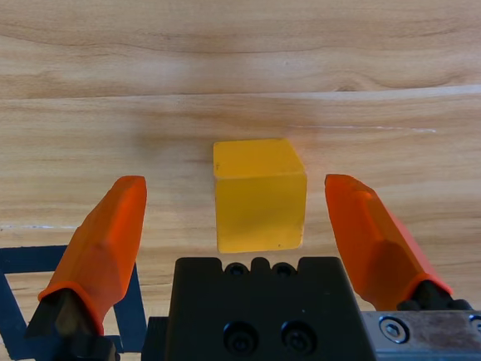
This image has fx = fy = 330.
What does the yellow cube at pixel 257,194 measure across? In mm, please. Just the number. 37
